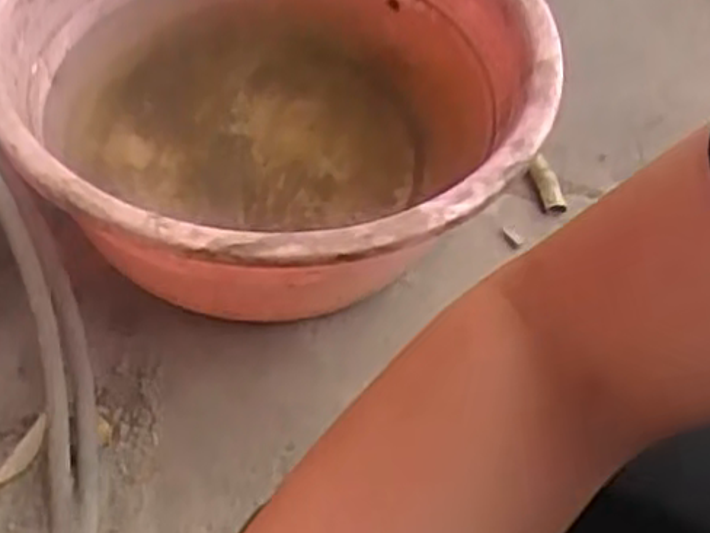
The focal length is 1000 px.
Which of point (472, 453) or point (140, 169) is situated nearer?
point (472, 453)

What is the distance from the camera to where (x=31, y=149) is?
66.5 cm

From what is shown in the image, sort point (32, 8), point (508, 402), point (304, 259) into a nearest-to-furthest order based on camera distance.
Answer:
point (508, 402) < point (304, 259) < point (32, 8)

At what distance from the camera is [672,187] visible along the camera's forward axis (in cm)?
32.4

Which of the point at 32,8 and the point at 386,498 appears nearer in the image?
the point at 386,498

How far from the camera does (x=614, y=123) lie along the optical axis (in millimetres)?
1109

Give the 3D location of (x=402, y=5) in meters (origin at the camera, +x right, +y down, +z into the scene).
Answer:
(0.045, -0.253, 0.969)

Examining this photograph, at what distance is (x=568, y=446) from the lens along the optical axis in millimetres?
361

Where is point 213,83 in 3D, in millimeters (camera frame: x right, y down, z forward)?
(-132, -169, 916)

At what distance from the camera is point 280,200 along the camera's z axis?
855 mm

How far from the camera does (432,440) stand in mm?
355

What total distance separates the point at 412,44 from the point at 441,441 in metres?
0.654

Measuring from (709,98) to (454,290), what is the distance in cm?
41.1

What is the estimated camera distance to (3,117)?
2.271 ft

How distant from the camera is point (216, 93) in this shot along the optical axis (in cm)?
91.7

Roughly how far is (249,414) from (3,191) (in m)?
0.263

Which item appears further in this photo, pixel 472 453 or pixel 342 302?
pixel 342 302

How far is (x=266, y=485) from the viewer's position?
767mm

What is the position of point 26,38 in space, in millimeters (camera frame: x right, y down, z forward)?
(-275, -191, 812)

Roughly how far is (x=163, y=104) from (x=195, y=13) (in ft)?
0.285

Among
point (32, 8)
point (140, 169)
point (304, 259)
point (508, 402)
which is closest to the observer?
point (508, 402)

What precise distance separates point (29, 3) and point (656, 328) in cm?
63.5

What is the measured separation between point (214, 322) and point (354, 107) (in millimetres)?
259
